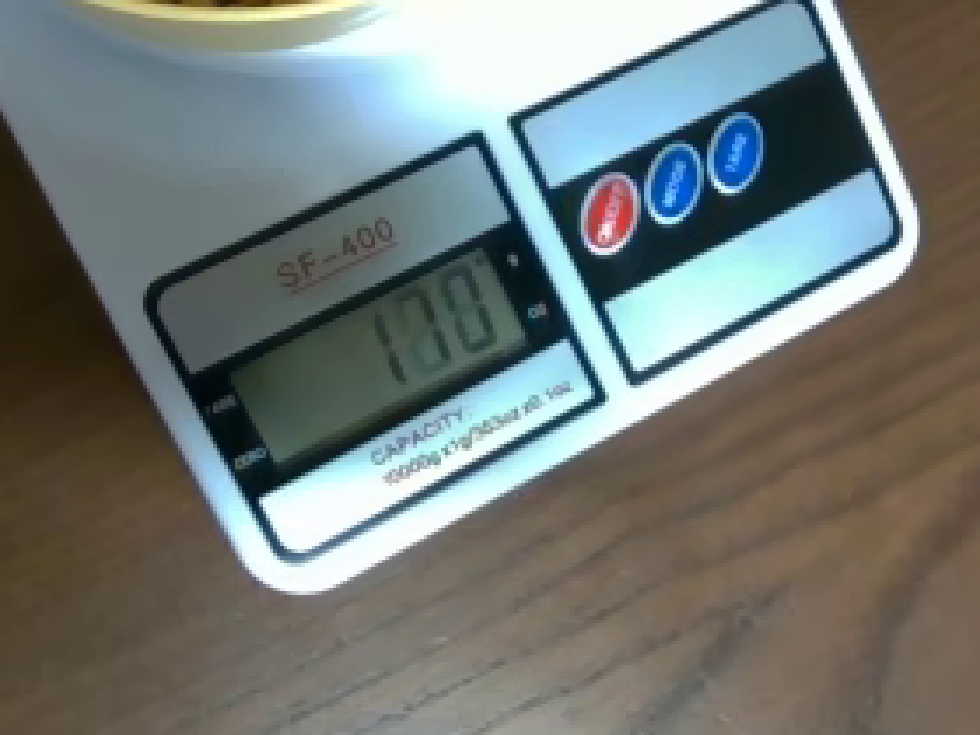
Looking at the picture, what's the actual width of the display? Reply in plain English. Somewhere near 1.9 cm.
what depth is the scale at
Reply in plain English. 20.7 cm or so.
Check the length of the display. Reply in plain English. Probably 5.0 cm.
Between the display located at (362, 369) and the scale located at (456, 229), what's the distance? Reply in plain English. Roughly 3.1 cm in a straight line.
